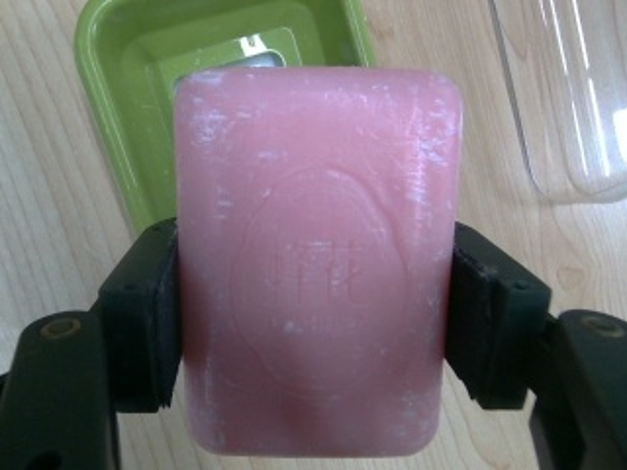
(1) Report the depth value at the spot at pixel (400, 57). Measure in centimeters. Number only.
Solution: 18.7
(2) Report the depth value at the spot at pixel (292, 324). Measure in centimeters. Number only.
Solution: 7.5
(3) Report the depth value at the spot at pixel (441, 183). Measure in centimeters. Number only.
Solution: 7.4
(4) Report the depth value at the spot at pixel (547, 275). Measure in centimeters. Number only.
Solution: 20.4
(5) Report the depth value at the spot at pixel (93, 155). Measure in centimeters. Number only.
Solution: 15.4
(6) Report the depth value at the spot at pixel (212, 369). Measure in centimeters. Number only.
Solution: 7.6
